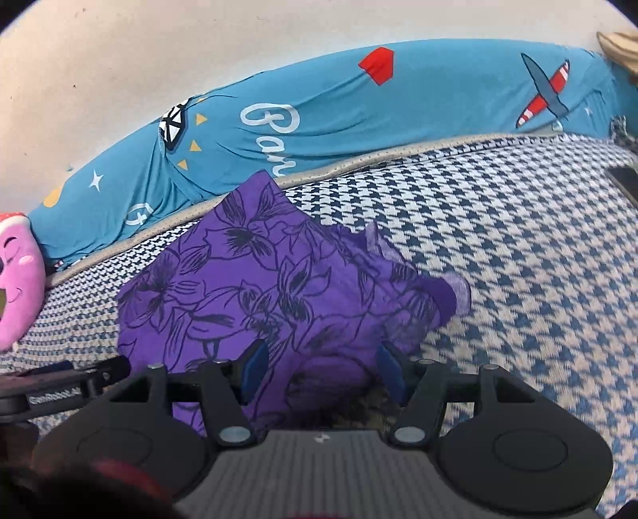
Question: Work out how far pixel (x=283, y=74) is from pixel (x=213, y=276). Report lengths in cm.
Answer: ~32.1cm

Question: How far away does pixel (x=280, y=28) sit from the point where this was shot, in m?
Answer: ~0.365m

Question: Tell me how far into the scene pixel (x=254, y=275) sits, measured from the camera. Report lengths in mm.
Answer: ~265mm

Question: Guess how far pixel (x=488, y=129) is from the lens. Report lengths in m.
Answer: ~0.381m

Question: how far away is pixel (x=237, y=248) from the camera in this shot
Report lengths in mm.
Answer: ~290mm

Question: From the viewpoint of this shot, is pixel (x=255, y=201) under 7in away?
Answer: nope

